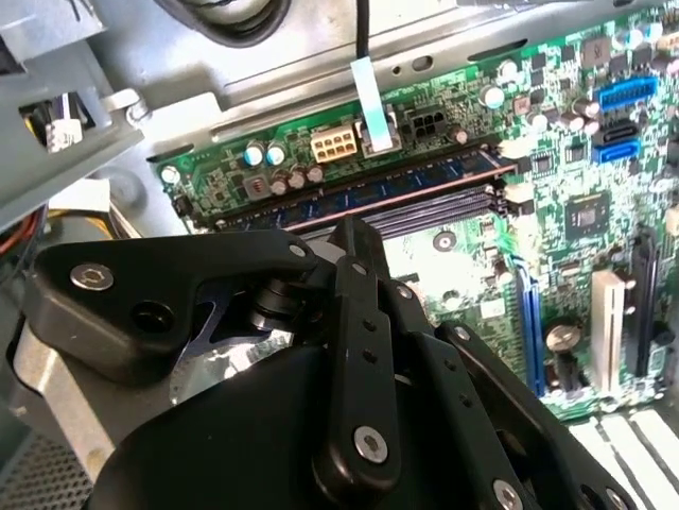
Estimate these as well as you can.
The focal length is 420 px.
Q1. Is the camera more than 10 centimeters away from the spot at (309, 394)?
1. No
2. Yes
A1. 1. No

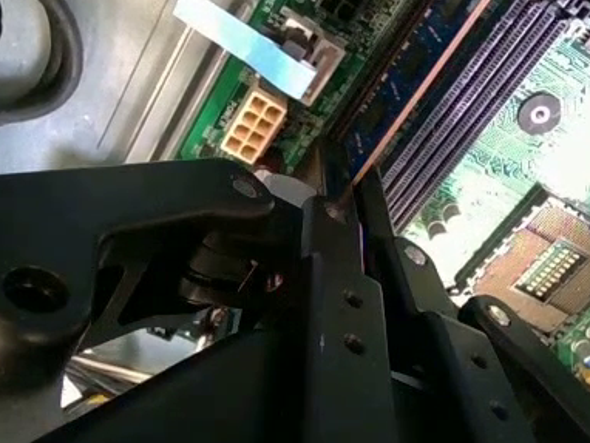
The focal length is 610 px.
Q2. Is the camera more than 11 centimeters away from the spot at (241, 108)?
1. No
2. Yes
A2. 2. Yes

